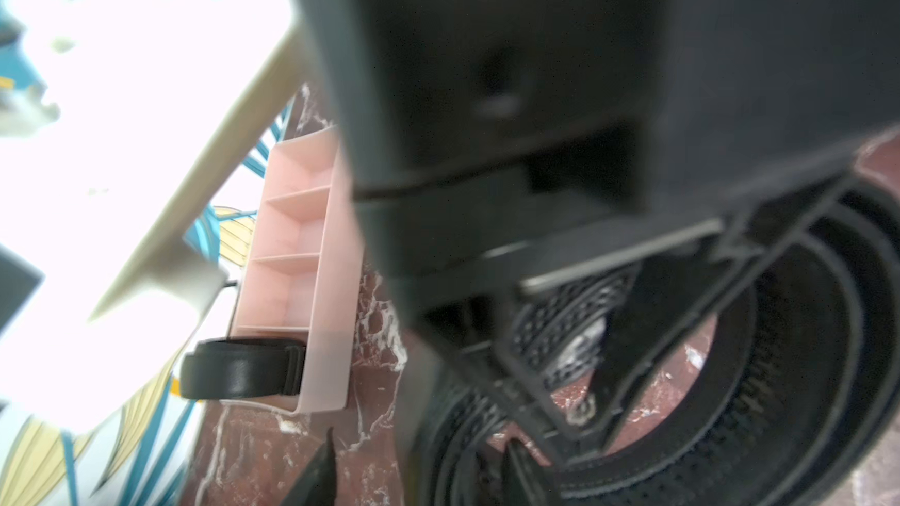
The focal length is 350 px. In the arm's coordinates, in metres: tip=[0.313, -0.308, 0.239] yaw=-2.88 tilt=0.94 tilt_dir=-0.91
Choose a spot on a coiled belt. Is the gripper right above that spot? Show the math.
Coiled belt: pixel (241, 369)
Spot straight below the gripper: (420, 452)
Error right in the picture ≈ -0.223 m
Error up in the picture ≈ 0.036 m
Picture right, in the arm's axes = (cos(yaw), sin(yaw)) = (cos(-2.88), sin(-2.88)) = (-0.966, -0.259)
Picture up, in the arm's axes = (-sin(yaw), cos(yaw)) = (0.259, -0.966)
Move = error right · picture right + error up · picture up = -0.223 · (-0.966, -0.259) + 0.036 · (0.259, -0.966) = (0.225, 0.023) m
Goal = tip + move = (0.313, -0.308) + (0.225, 0.023) = (0.538, -0.285) m
Length of the move = √(0.225² + 0.023²) = 0.226 m
Lined up (within 0.02 m)? 0.226 ≥ 0.02, so no
